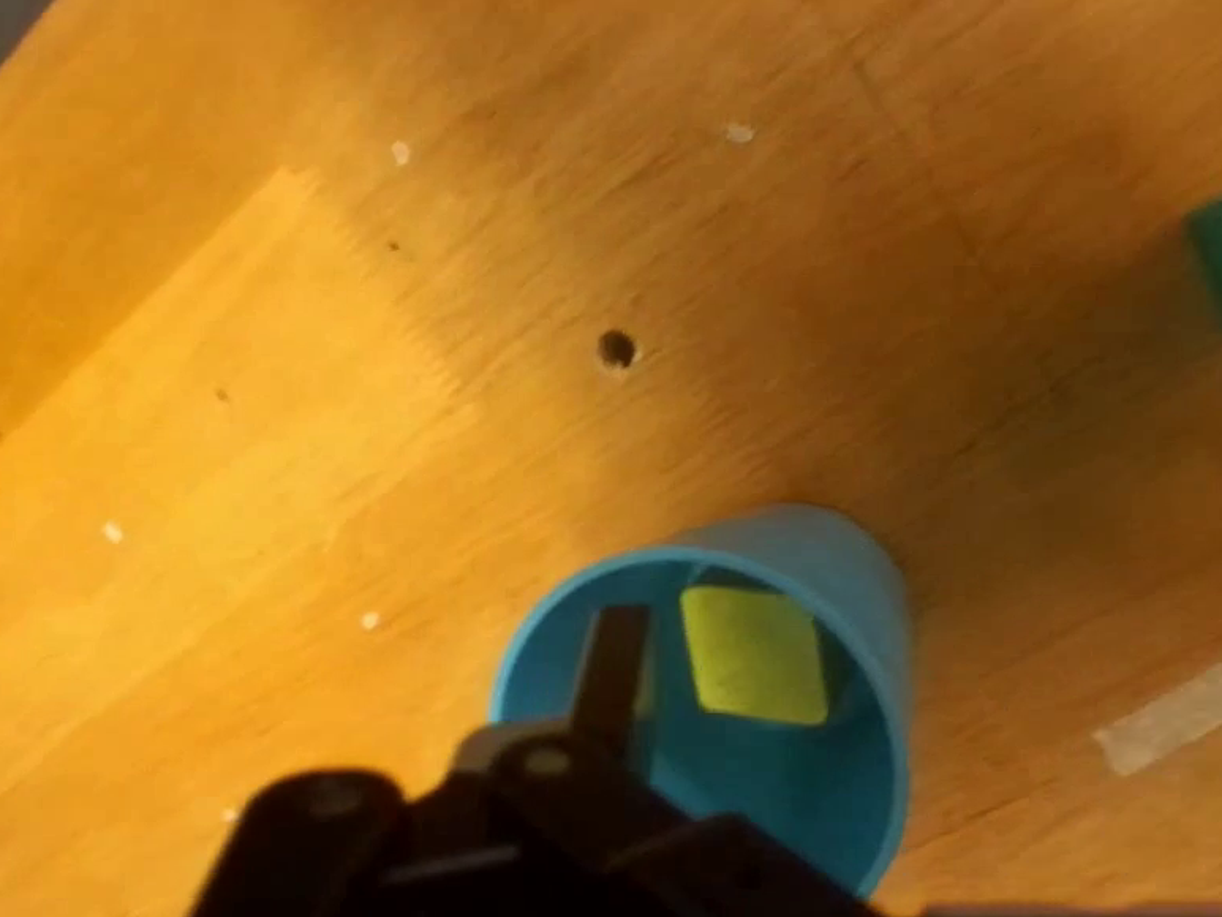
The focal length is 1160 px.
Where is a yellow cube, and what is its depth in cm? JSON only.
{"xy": [758, 653], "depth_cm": 26.2}
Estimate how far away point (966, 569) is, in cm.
26.4
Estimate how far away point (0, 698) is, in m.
0.352
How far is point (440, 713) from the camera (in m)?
0.312
